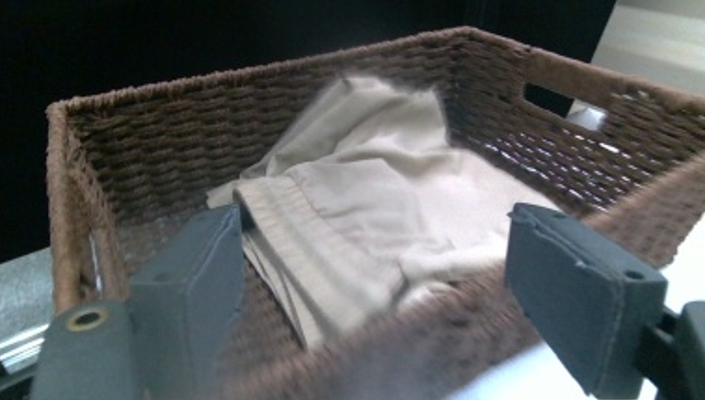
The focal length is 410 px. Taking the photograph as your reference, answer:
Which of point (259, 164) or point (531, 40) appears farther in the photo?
point (531, 40)

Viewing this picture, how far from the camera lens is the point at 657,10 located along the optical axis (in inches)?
47.33

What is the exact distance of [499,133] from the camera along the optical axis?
42.0 centimetres

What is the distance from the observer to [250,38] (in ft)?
3.31

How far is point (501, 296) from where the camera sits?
179 millimetres

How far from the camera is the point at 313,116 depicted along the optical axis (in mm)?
372

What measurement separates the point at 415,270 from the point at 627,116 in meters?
0.20

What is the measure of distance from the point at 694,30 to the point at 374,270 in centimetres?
138.4

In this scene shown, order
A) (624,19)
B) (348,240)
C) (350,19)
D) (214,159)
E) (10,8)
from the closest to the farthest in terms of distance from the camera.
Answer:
(348,240) < (214,159) < (10,8) < (350,19) < (624,19)

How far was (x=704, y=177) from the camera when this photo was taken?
23.2 cm

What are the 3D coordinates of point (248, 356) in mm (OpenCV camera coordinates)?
(-68, 103, 261)

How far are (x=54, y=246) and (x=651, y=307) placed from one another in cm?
20.2

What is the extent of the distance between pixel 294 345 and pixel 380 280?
7.2 centimetres

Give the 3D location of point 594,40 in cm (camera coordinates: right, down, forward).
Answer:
(64.6, -42.8, 110.1)

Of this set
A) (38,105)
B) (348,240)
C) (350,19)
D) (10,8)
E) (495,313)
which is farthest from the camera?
(350,19)

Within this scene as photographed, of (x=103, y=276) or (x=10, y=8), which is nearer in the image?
(x=103, y=276)

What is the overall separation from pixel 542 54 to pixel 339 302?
0.888ft

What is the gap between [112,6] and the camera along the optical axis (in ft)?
2.75

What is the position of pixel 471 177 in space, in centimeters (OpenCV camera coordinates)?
(11.2, -2.1, 38.5)

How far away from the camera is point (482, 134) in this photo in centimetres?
43.9

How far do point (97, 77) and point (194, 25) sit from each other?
9.87 inches

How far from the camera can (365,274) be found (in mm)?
270

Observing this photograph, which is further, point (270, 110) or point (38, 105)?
point (38, 105)
